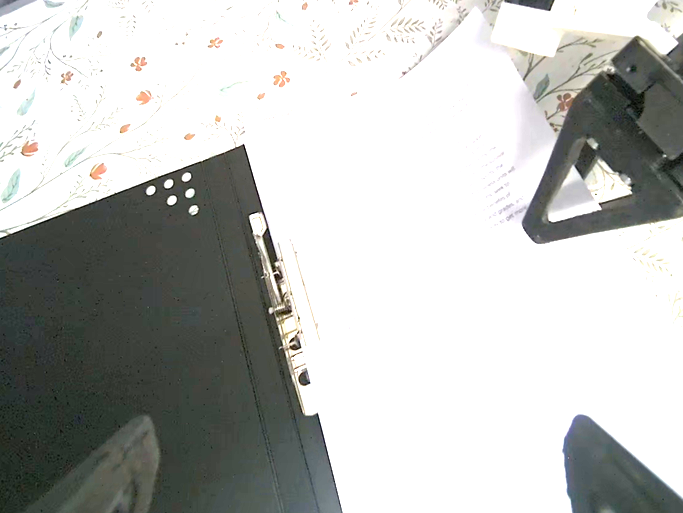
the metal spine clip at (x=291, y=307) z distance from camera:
28.4 cm.
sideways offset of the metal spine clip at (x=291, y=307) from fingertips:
Left 4.3 cm.
